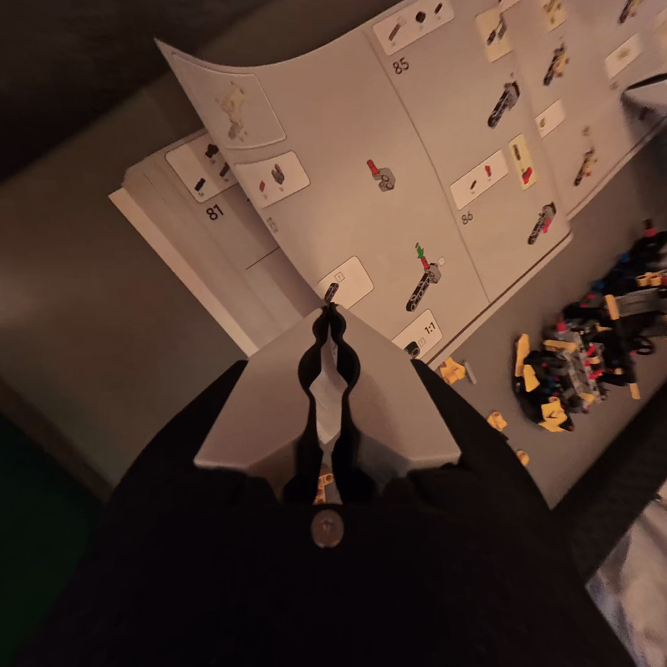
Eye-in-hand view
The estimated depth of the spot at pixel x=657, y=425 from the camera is 0.34 meters.
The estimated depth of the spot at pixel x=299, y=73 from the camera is 0.14 meters.
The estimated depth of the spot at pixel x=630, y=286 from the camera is 0.27 meters.
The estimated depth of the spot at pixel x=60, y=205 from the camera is 0.13 meters.
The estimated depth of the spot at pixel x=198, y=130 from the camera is 0.15 meters.
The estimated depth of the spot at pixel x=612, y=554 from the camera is 0.33 meters.
